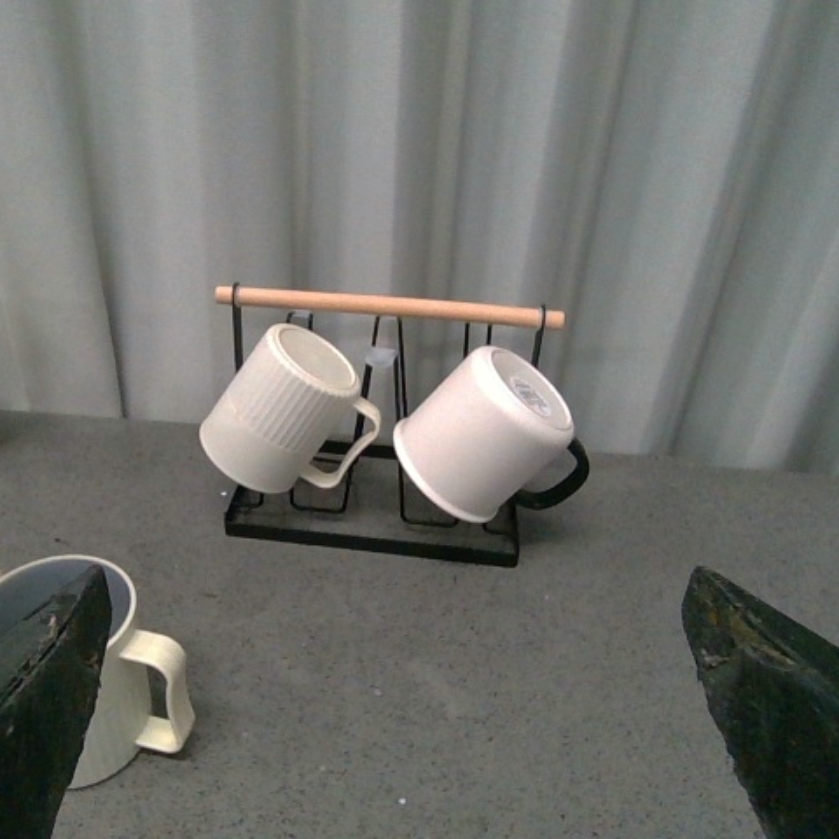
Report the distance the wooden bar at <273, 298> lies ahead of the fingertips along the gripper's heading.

about 413 millimeters

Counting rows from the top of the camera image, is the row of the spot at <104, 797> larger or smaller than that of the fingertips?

larger

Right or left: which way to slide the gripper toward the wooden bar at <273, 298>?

left

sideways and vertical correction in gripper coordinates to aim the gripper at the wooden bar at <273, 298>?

left by 48 millimeters, down by 103 millimeters

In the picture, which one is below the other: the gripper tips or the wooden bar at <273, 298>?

the gripper tips

